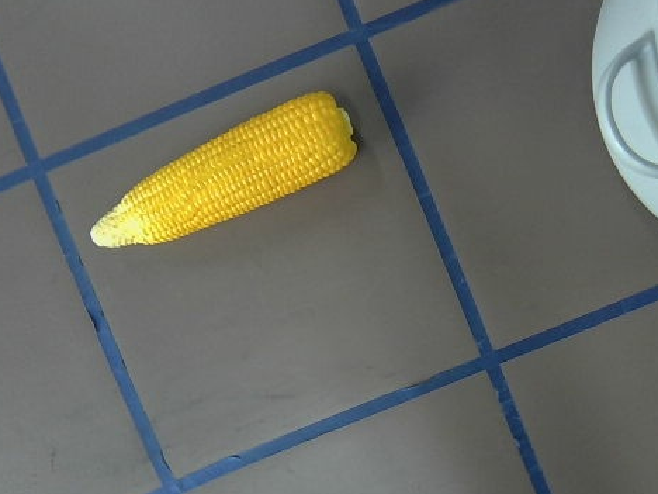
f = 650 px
I'm about to grab the corn near (295, 144). How wide is it (inches)? Digits only. -> 1.8
What's the end-to-end length of the corn near (295, 144) (inches)? Digits only. -> 7.2
Camera-to-corn near (295, 144) range (inches)? Digits only. -> 15.6
